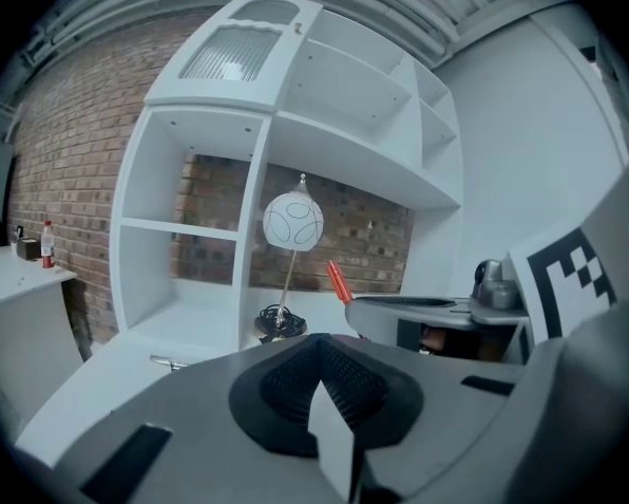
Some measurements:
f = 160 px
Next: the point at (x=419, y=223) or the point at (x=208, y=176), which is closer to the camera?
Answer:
The point at (x=208, y=176).
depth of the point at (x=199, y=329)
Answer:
Roughly 32 cm.
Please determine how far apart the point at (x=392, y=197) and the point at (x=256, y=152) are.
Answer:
Roughly 55 cm.
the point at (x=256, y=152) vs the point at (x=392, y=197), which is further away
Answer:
The point at (x=392, y=197).
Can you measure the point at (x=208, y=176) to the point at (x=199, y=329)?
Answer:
Roughly 50 cm.
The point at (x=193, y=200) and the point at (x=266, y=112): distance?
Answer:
Roughly 42 cm.
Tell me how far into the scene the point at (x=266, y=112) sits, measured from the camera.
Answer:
Roughly 25 cm.
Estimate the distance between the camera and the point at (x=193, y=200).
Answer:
Roughly 48 cm.
